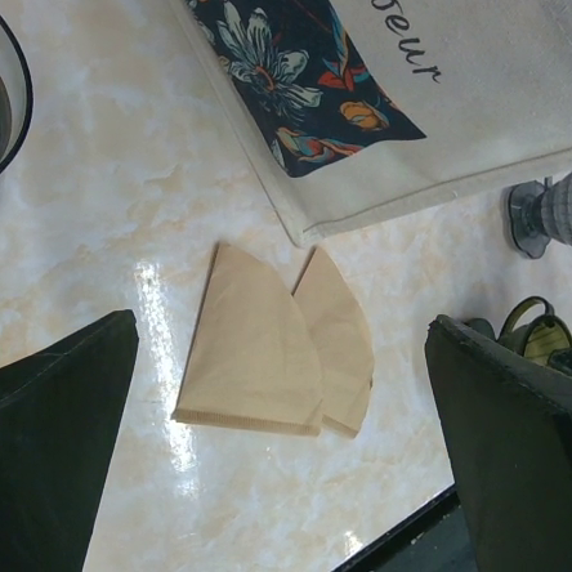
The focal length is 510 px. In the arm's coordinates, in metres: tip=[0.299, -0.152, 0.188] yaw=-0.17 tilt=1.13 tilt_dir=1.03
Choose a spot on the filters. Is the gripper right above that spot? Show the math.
Filters: pixel (281, 326)
Going straight down, the gripper lands at: (100, 329)
Error right in the image ~ 0.127 m
Error up in the image ~ 0.003 m
Image right, in the arm's axes = (cos(yaw), sin(yaw)) = (cos(-0.17), sin(-0.17)) = (0.986, -0.169)
Image up, in the arm's axes = (-sin(yaw), cos(yaw)) = (0.169, 0.986)
Move = error right * image right + error up * image up = 0.127 * (0.986, -0.169) + 0.003 * (0.169, 0.986) = (0.126, -0.019) m
New position = tip + move = (0.299, -0.152) + (0.126, -0.019) = (0.425, -0.171) m
Distance to move = sqrt(0.126**2 + (-0.019)**2) = 0.127 m
Lined up (within 0.02 m)? 0.127 >= 0.02, so no
